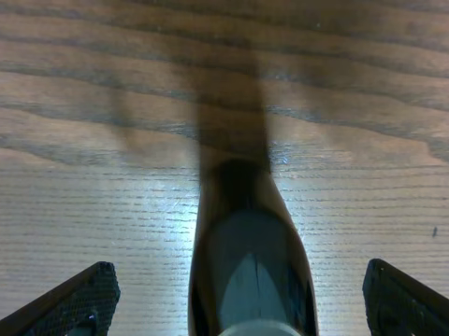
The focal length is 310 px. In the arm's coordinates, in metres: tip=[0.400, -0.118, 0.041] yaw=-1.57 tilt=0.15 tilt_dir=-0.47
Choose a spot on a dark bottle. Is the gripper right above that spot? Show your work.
Dark bottle: pixel (251, 280)
Where the gripper would land: (224, 205)
Gap right in the picture ≈ 0.004 m
Gap up in the picture ≈ 0.015 m, after correcting for the viewing angle (in raw pixels, the point is below the landing spot)
Picture right, in the arm's axes = (cos(yaw), sin(yaw)) = (cos(-1.57), sin(-1.57)) = (0.001, -1.000)
Picture up, in the arm's axes = (-sin(yaw), cos(yaw)) = (1.000, 0.001)
Move = gap right * picture right + gap up * picture up = 0.004 * (0.001, -1.000) + 0.015 * (1.000, 0.001) = (0.015, -0.004) m
New position = tip + move = (0.400, -0.118) + (0.015, -0.004) = (0.415, -0.122) m
Distance to move = sqrt(0.015^2 + (-0.004)^2) = 0.016 m
Lined up (within 0.02 m)? 0.016 < 0.02, so yes
